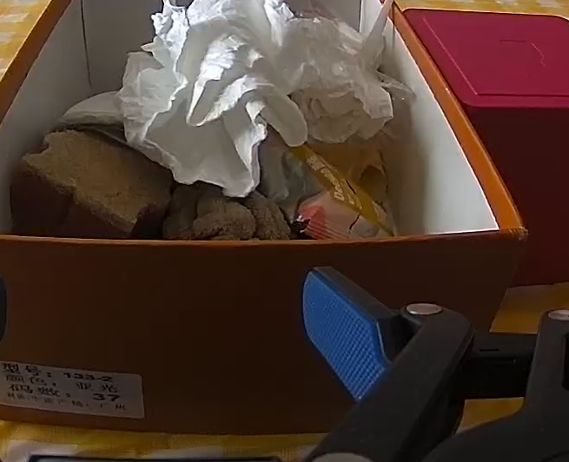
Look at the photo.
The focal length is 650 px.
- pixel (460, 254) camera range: 218 mm
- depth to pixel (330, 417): 276 mm
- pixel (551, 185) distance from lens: 318 mm
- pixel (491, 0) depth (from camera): 717 mm
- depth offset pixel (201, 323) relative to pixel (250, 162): -68 mm
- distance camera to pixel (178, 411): 265 mm
